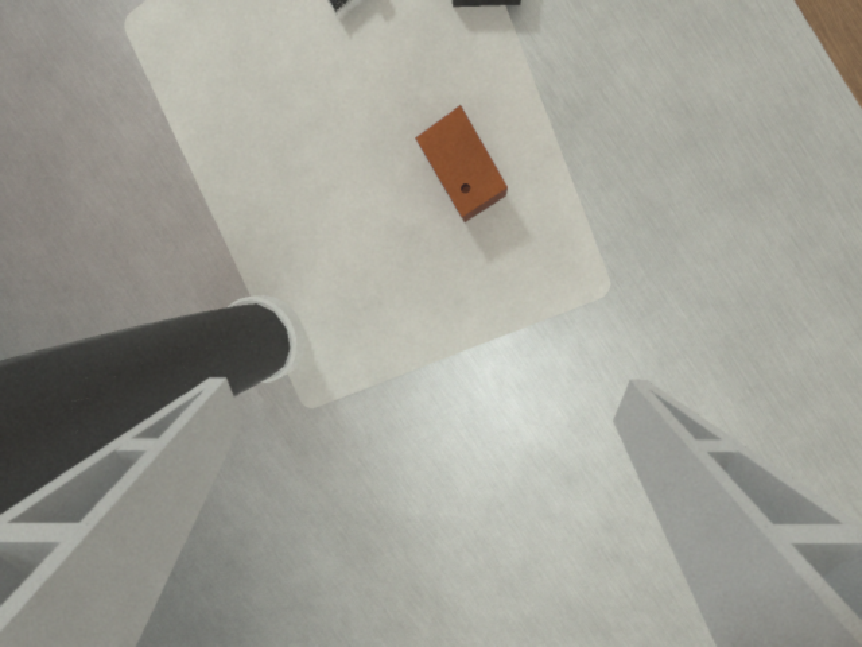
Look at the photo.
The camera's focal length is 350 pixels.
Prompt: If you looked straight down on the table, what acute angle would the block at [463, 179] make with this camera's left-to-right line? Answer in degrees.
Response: ~59°

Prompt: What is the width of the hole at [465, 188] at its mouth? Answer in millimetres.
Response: ~8 mm

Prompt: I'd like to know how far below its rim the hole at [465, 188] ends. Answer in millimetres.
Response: ~13 mm

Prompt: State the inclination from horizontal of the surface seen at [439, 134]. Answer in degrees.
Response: ~0°

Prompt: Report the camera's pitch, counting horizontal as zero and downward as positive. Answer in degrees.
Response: ~77°

